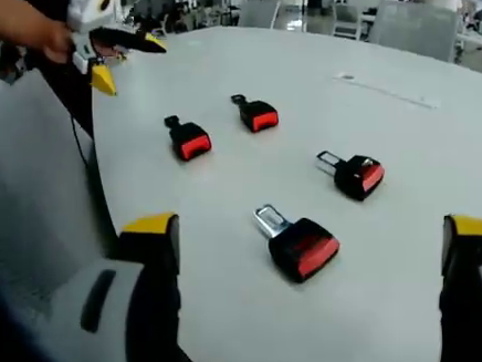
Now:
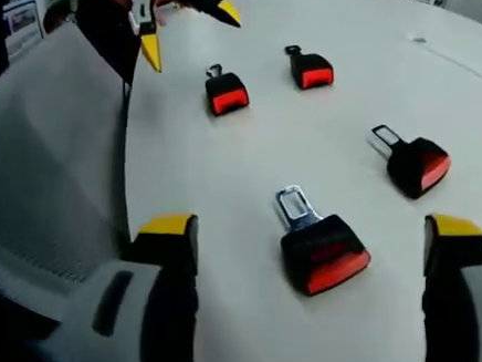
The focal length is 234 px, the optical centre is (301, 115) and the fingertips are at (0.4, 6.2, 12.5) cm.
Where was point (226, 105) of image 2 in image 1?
[192, 151]
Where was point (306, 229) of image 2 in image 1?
[286, 231]
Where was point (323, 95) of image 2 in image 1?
[271, 135]
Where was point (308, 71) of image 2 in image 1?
[257, 116]
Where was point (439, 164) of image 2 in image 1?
[374, 171]
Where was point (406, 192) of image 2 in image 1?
[352, 196]
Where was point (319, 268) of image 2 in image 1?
[303, 253]
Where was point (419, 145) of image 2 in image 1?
[356, 161]
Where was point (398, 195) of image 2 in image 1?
[346, 199]
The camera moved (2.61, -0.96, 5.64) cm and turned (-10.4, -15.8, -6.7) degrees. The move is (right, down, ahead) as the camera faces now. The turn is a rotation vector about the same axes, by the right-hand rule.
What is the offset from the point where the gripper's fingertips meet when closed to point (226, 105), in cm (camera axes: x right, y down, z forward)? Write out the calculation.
In image 1: (192, 151)
Lens distortion: too large to triangulate
Depth ≈ 27.3 cm
Right of the camera ≈ -9.1 cm
Down from the camera ≈ -1.2 cm
From the fingertips = (right, down, depth) − fingertips = (-9.1, -1.2, 27.3) − (0.4, 6.2, 12.5) = (-9.5, -7.4, 14.8) cm
Is that point where the fingertips would close? no
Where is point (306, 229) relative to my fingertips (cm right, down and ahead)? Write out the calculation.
In image 1: (286, 231)
Lens distortion: significant, but it mostly cancels in the depth
Without the rotation = (286, 231) rotated by (10.4, 15.8, 6.7) degrees = (340, 184)
Disparity in y = 184 − 229 = -45 px
Pixels from centre = 184 − 115 = 69 px
Depth = (focal length × move down − pixels from centre × move ahead) / disparity = (234 × (-0.96) − 69 × 5.64) / (-45) = (-224.64 − 389.16) / (-45) = -613.8 / (-45) = 13.6 cm
Right of the camera ≈ 0.4 cm
Down from the camera ≈ 7.2 cm
From the fingertips = (right, down, depth) − fingertips = (0.4, 7.2, 13.6) − (0.4, 6.2, 12.5) = (0.0, 1.0, 1.1) cm
Is that point where the fingertips would close? maybe
